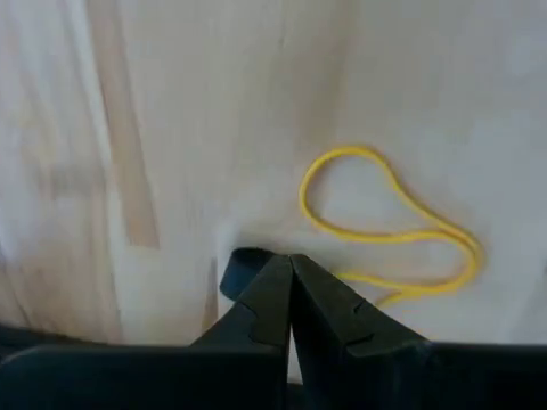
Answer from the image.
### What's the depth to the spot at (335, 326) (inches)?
2.6 inches

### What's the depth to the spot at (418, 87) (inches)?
4.6 inches

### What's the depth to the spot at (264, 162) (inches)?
5.4 inches

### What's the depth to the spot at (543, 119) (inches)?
4.5 inches

